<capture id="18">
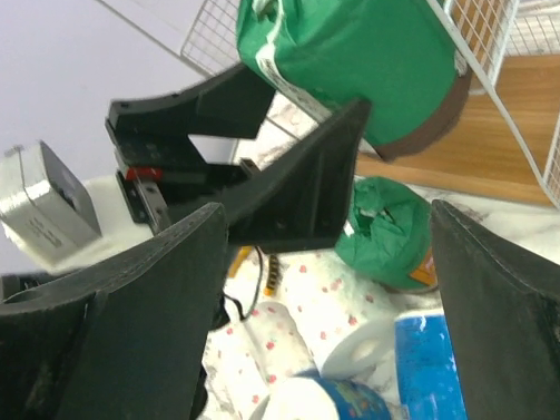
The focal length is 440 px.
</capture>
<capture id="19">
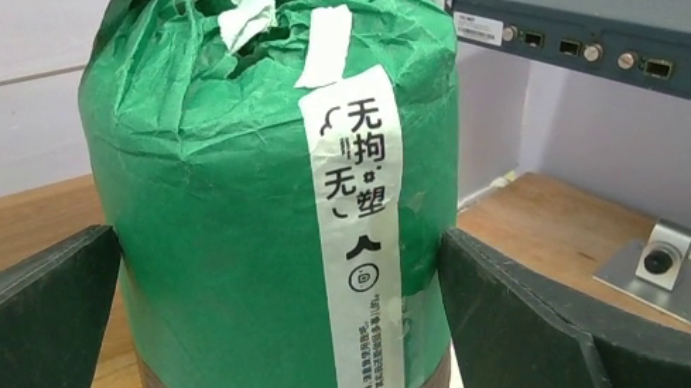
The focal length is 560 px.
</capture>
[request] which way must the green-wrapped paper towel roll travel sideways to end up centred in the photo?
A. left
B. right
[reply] B.
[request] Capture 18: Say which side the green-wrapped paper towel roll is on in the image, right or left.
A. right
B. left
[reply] A.
